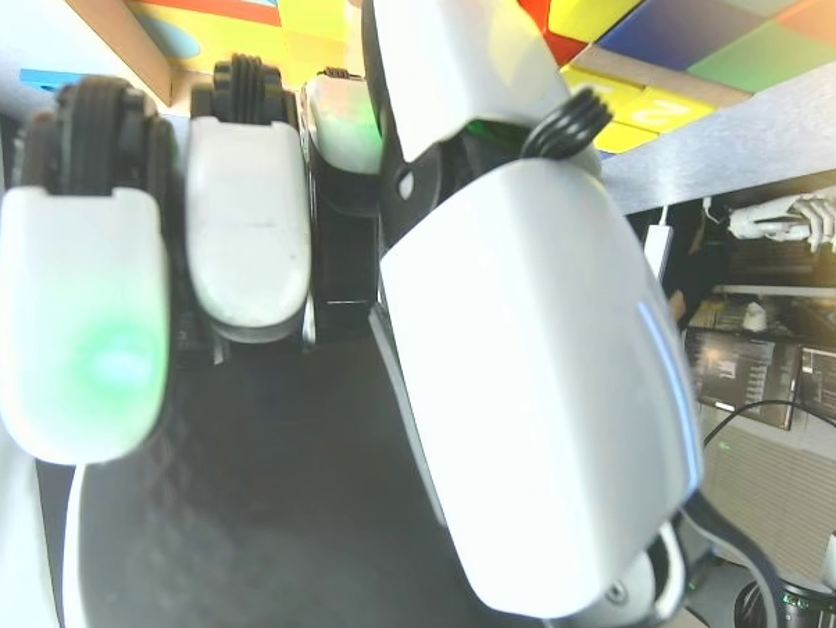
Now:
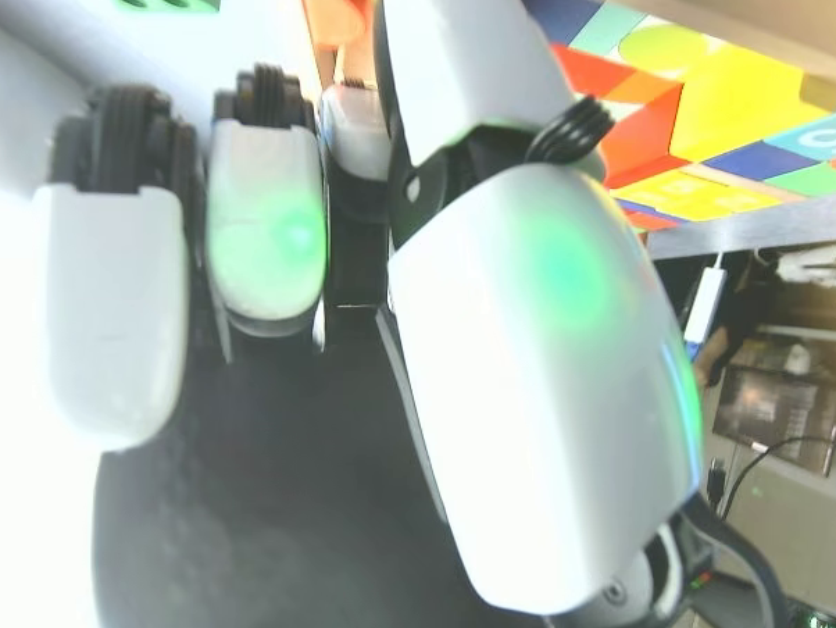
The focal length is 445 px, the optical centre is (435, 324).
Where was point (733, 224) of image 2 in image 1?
[673, 168]
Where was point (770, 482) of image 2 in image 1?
[736, 438]
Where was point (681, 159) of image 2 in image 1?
[567, 37]
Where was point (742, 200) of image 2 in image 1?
[665, 112]
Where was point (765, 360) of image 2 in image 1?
[723, 320]
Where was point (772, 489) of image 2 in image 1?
[739, 444]
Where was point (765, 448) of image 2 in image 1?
[730, 408]
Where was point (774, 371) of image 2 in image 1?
[732, 330]
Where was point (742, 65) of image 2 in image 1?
out of view
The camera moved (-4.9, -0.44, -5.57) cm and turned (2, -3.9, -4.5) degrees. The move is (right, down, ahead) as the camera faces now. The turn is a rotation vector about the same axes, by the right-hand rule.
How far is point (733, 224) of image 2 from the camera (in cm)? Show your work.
In image 1: (673, 168)
Lens distortion: too large to triangulate
Depth ≈ 36.6 cm
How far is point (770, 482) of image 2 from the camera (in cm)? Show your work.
In image 1: (736, 438)
Lens distortion: too large to triangulate
Depth ≈ 162.7 cm
